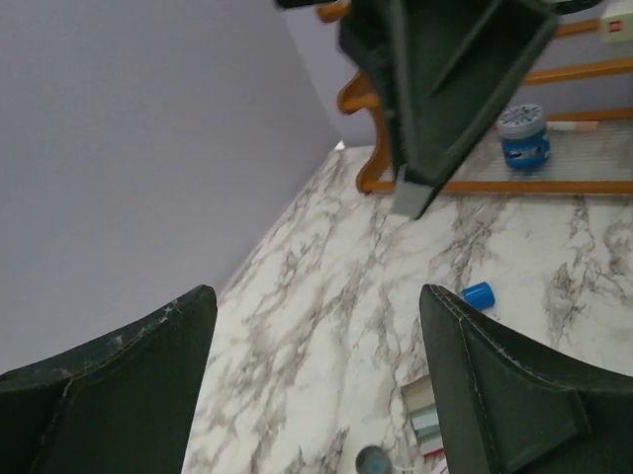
### What's the as-the-crow-flies distance from the spot at [240, 256] to the spot at [412, 105] (mm)?
Somewhere around 641 mm.

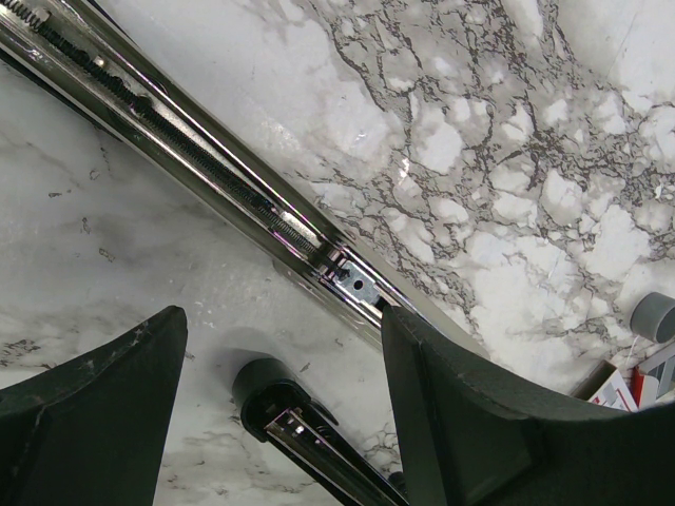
### What's the as-the-crow-flies distance from the spot at [402, 366] to the spot at [166, 122] (mm)?
Somewhere around 100 mm.

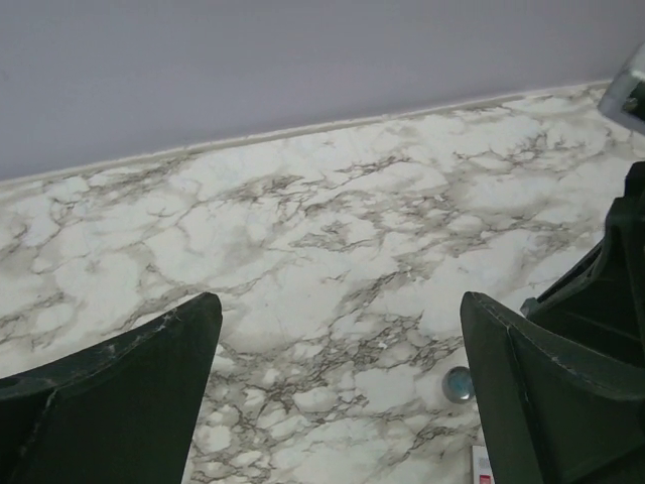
### What's the as-the-crow-flies distance from the spot at [268, 287] to the spot at [620, 245] (mm)?
Somewhere around 339 mm.

